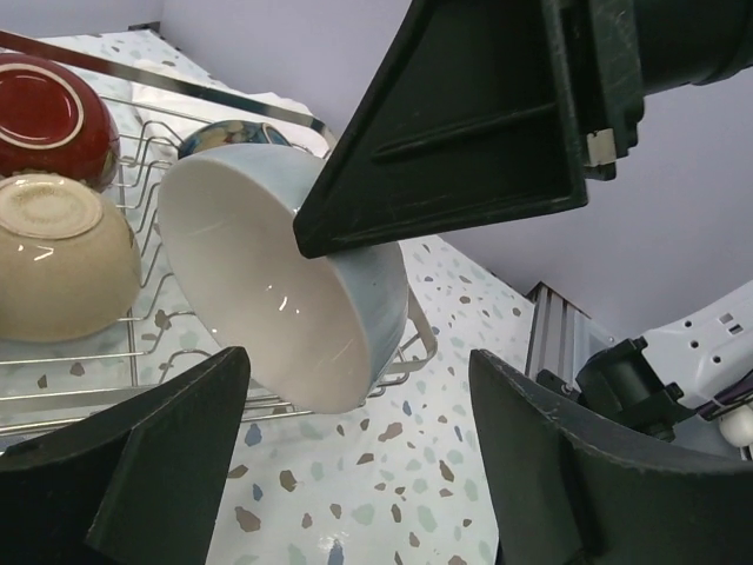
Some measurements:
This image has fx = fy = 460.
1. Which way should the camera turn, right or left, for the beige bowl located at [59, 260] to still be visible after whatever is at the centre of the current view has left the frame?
left
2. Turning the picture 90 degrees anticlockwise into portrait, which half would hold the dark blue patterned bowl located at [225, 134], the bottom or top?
bottom
